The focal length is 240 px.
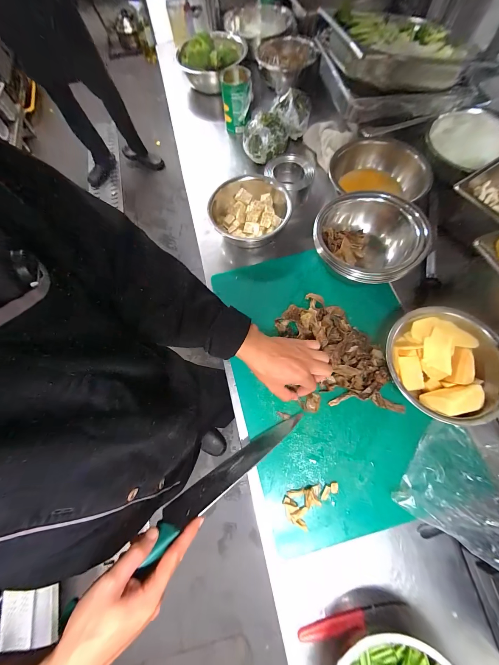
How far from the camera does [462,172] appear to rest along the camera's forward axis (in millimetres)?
528

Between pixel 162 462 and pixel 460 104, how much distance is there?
1004mm

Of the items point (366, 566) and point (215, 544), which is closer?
point (366, 566)

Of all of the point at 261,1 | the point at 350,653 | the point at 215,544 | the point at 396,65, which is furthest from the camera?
the point at 215,544

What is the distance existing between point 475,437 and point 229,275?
502 mm

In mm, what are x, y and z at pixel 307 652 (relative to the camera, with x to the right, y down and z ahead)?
(81, 446, 339)

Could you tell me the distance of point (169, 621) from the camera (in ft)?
3.273

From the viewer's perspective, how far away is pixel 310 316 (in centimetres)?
44.9

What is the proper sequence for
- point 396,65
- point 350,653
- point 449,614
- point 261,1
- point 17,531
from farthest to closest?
1. point 261,1
2. point 396,65
3. point 449,614
4. point 350,653
5. point 17,531

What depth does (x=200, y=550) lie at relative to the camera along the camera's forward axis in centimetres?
104.4

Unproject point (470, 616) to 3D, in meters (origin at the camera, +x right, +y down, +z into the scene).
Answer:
(0.305, 0.392, 0.336)

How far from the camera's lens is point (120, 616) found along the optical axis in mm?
241

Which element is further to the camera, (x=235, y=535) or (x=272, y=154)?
(x=235, y=535)

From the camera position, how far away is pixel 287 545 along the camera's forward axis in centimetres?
36.0

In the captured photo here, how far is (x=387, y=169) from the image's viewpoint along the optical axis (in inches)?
22.54

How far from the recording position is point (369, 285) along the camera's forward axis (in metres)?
0.482

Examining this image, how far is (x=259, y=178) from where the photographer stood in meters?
0.555

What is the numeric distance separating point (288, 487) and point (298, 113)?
0.848 metres

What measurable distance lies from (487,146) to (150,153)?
6.635ft

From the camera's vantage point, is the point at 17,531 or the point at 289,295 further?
the point at 289,295

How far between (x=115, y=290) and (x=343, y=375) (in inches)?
14.51

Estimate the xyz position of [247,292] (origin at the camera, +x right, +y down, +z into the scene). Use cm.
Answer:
(-0.4, -8.5, 51.3)

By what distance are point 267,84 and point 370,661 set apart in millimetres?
1270
